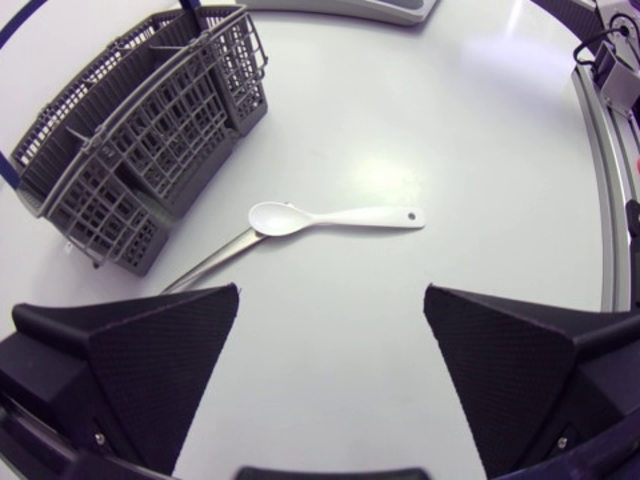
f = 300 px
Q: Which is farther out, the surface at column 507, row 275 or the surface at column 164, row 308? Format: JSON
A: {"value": "surface at column 507, row 275"}
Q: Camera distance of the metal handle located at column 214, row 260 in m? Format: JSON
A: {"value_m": 0.221}
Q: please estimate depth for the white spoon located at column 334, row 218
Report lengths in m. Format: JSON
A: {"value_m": 0.222}
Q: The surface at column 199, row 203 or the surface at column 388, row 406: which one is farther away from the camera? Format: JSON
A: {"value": "surface at column 199, row 203"}
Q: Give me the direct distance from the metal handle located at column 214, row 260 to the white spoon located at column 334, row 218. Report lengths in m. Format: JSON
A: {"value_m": 0.097}
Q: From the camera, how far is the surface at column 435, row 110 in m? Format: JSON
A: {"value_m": 0.270}
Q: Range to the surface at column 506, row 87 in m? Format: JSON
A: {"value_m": 0.281}
